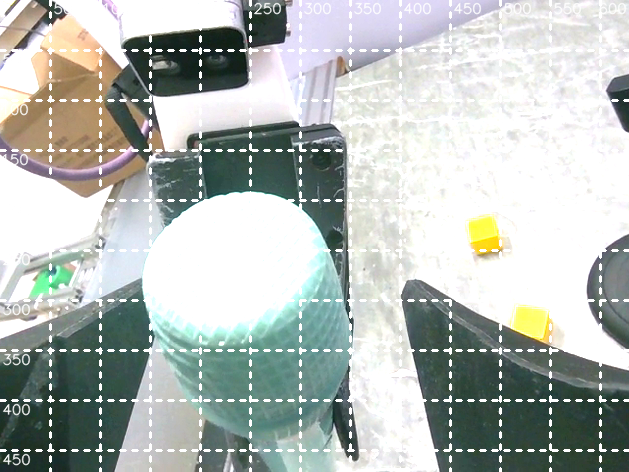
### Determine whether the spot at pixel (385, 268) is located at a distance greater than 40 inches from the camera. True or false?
False

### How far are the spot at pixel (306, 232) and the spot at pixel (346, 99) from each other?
25.2 inches

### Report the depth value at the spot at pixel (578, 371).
2.8 inches

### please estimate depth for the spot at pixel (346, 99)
26.8 inches

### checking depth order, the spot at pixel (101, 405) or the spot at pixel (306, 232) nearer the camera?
The spot at pixel (306, 232)

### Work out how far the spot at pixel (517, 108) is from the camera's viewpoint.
19.7 inches

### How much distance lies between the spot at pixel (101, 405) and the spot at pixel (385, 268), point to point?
15.6 inches

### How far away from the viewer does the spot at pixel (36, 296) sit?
33.4 inches

